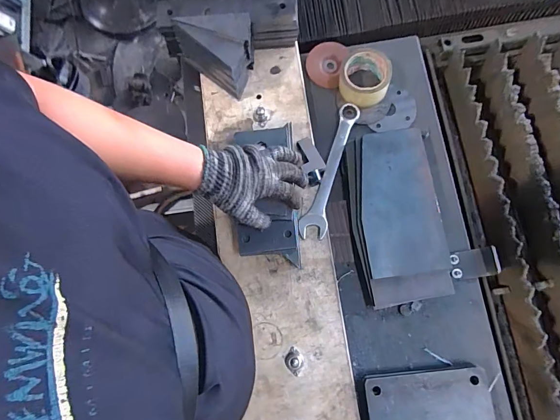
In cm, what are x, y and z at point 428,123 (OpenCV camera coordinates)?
(30.3, -17.1, 71.5)

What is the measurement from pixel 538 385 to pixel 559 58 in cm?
68.7

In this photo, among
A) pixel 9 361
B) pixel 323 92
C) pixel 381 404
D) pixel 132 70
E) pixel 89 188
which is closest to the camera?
pixel 9 361

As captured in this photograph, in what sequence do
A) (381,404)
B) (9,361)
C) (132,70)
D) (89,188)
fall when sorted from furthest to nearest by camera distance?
1. (132,70)
2. (381,404)
3. (89,188)
4. (9,361)

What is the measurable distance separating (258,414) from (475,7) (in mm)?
933

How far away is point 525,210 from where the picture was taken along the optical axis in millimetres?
708

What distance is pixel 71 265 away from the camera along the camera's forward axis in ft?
0.733

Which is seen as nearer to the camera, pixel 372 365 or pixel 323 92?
pixel 372 365

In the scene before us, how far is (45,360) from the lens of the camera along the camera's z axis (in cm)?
19.2

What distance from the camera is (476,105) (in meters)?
0.700

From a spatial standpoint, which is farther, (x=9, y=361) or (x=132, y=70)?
(x=132, y=70)

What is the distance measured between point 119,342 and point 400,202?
1.704ft

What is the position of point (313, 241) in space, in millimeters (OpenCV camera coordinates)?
(63, 60, 635)

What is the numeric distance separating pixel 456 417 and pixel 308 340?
267mm

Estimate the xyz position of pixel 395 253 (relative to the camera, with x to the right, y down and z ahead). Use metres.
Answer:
(0.200, 0.075, 0.586)

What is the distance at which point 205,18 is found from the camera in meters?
0.673

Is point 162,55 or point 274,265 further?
point 162,55

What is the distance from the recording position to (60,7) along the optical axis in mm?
1910

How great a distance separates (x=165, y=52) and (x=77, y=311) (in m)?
1.868

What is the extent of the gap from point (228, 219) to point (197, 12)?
1.265ft

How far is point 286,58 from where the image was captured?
750 mm

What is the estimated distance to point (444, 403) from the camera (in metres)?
0.534

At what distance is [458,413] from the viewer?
0.527 meters
